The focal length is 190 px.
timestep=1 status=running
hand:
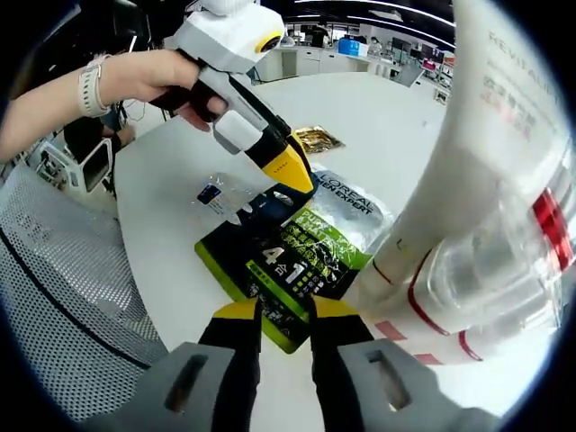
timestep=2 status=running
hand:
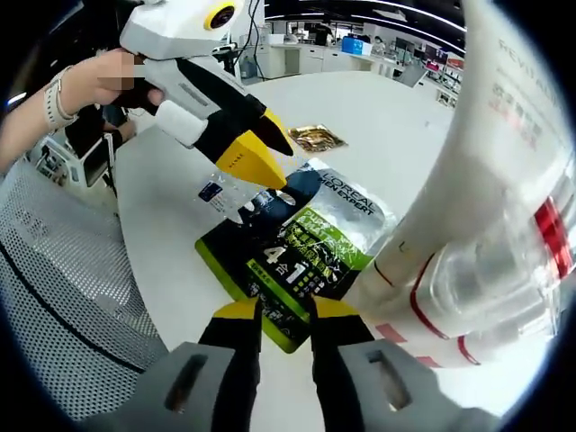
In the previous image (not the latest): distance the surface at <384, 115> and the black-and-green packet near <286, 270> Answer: 37.9 centimetres
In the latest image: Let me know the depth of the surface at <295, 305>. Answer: 11.7 centimetres
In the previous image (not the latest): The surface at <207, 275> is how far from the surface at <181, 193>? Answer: 10.5 centimetres
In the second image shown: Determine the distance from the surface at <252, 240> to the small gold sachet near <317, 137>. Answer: 17.5 centimetres
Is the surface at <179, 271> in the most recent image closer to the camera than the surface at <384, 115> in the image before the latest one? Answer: yep
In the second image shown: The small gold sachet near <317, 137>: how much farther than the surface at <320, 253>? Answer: 10.6 centimetres
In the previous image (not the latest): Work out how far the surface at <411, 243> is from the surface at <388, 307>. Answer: 2.9 centimetres
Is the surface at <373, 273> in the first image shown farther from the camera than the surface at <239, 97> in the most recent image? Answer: nope
